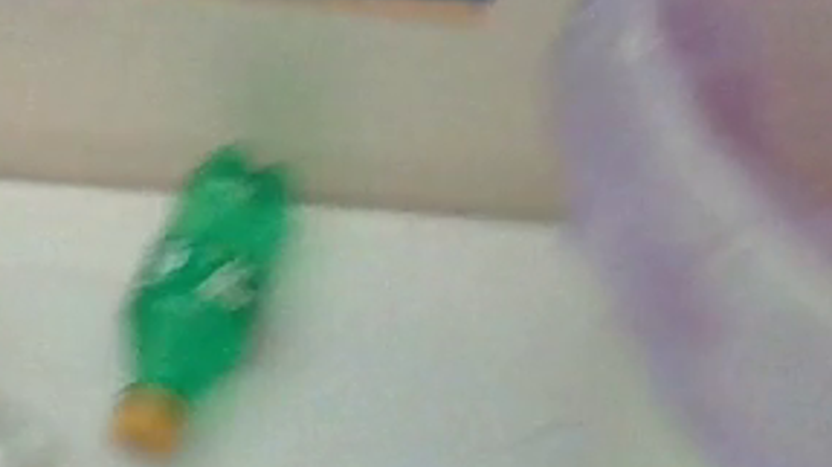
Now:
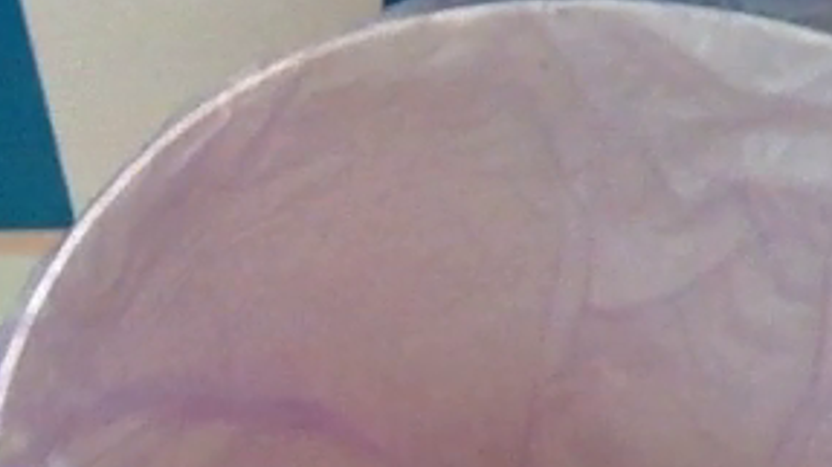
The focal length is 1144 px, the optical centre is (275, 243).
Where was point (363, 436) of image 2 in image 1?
[792, 180]
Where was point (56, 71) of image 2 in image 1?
out of view
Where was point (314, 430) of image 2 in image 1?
[757, 158]
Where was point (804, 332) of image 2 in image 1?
out of view
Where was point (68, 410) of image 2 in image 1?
out of view
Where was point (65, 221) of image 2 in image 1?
out of view
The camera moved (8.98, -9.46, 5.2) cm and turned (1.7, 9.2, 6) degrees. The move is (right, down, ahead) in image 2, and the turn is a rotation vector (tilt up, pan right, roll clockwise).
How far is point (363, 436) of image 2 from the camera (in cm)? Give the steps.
In image 1: (792, 180)
Lens distortion: small
With the camera's turn undone = (792, 180) rotated by (-1.7, -9.2, -6) degrees = (577, 175)
Disparity in y = 175 - 436 = -261 px
Pixels from centre = 175 - 243 = -68 px
Depth = (focal length × move down - pixels from centre × move ahead) / disparity = (1144 × (-9.46) - (-68) × 5.2) / (-261) = (-10822.24 - (-353.6)) / (-261) = -10468.64 / (-261) = 40.1 cm
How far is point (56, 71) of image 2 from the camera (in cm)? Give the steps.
In image 1: out of view, so can't triangulate
Depth by eye ≈ 41.0 cm
